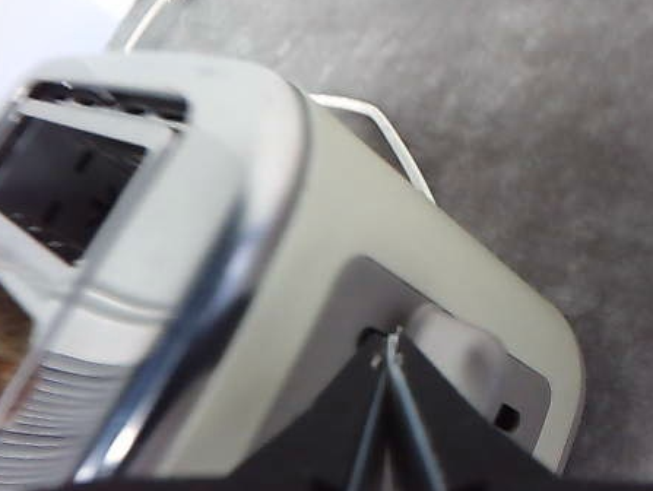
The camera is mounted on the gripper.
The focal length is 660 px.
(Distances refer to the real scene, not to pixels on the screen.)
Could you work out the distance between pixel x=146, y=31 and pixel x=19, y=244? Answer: 738 millimeters
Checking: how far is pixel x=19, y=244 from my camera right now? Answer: 207 millimeters
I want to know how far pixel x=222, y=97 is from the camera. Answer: 166 millimeters
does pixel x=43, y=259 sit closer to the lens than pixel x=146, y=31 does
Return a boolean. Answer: true
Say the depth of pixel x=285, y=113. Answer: 154 millimeters
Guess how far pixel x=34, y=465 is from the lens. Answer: 140 millimeters
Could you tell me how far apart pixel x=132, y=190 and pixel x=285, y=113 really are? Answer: 46 millimeters
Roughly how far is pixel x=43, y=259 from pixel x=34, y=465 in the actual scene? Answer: 66 millimeters
